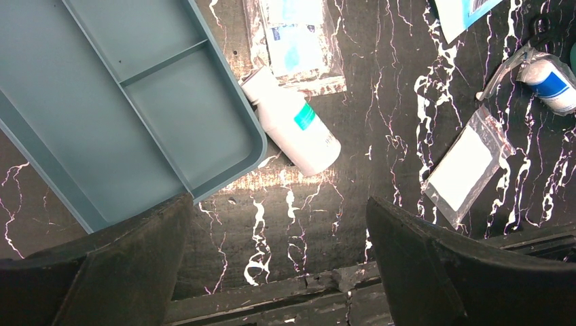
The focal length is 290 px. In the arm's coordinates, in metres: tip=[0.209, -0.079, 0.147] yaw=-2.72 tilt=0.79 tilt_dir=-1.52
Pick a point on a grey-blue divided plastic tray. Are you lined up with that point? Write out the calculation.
Grey-blue divided plastic tray: pixel (128, 121)
Spot straight below the gripper: (232, 164)
Gap right in the picture ≈ -0.083 m
Gap up in the picture ≈ 0.039 m
Picture right, in the arm's axes = (cos(yaw), sin(yaw)) = (cos(-2.72), sin(-2.72)) = (-0.912, -0.409)
Picture up, in the arm's axes = (-sin(yaw), cos(yaw)) = (0.409, -0.912)
Move = gap right * picture right + gap up * picture up = -0.083 * (-0.912, -0.409) + 0.039 * (0.409, -0.912) = (0.092, -0.002) m
Target = tip + move = (0.209, -0.079) + (0.092, -0.002) = (0.301, -0.081) m
Distance to move = sqrt(0.092^2 + (-0.002)^2) = 0.092 m
Lined up (within 0.02 m)? 0.092 >= 0.02, so no
